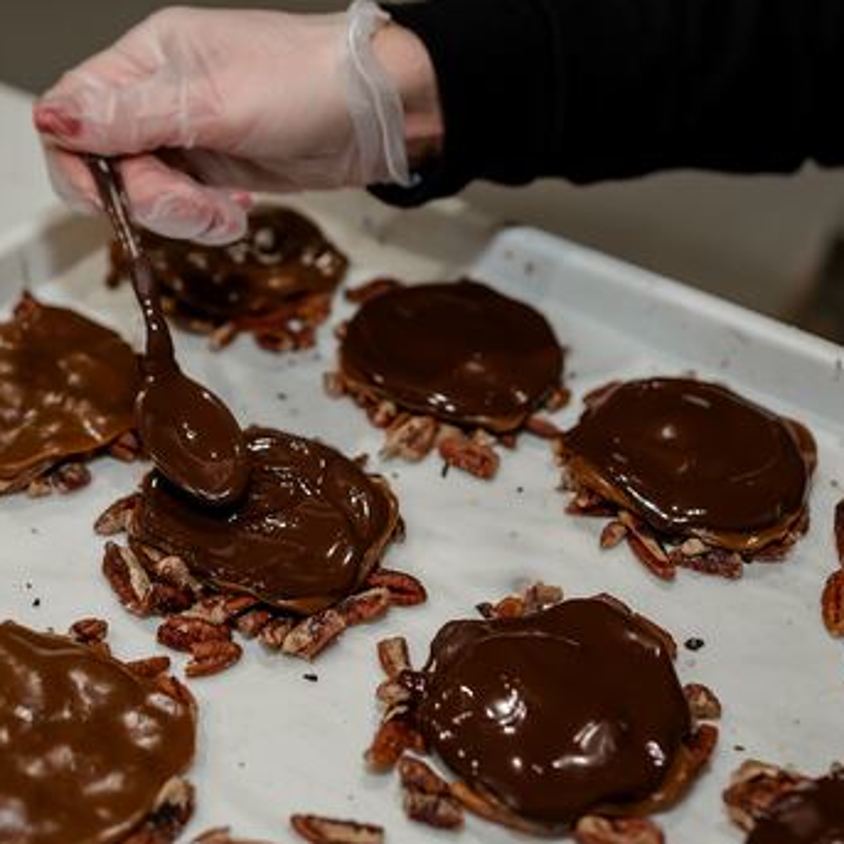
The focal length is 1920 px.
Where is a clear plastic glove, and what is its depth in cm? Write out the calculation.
Pixel: (232, 114)
Edge pixels: (45, 143), (429, 79)
Apparent size = sqrt((429 - 45)**2 + (143 - 79)**2) = 389 px
Actual size ~ 12.7 cm
Distance from the camera = focal length * actual size / apparent size = 1920 * 12.7 / 389 = 62.7 cm
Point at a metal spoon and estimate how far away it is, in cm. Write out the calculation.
Pixel: (168, 392)
Edge pixels: (92, 156), (217, 505)
Apparent size = sqrt((217 - 92)**2 + (505 - 156)**2) = 371 px
Actual size ~ 11.2 cm
Distance from the camera = focal length * actual size / apparent size = 1920 * 11.2 / 371 = 58.0 cm
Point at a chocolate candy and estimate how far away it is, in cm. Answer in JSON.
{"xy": [35, 751], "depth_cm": 51.5}
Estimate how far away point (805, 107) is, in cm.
66.3
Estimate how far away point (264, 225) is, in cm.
67.9
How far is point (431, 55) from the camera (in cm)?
64.1
